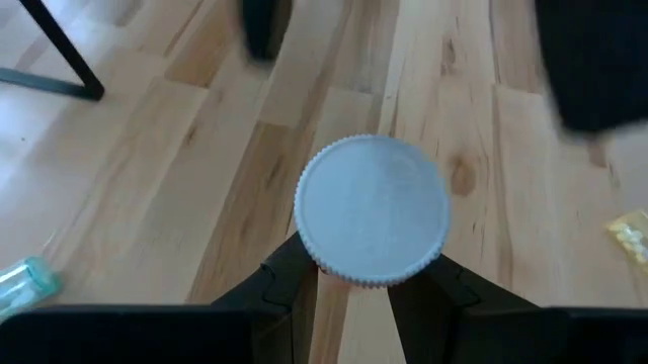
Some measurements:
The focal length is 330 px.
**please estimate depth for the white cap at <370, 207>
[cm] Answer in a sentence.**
From the lens, the white cap at <370, 207> is about 6.9 cm away.

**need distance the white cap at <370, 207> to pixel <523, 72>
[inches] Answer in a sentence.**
Measured point to point, the white cap at <370, 207> and pixel <523, 72> are 11.4 in apart.

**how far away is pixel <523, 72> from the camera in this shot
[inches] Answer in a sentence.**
In this image, the depth of pixel <523, 72> is roughly 11.3 in.

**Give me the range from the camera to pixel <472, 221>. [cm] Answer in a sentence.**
The z-distance from the camera to pixel <472, 221> is 21.7 cm.

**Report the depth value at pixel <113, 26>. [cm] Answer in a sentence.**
The estimated depth of pixel <113, 26> from the camera is 27.0 cm.

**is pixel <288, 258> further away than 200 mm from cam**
No

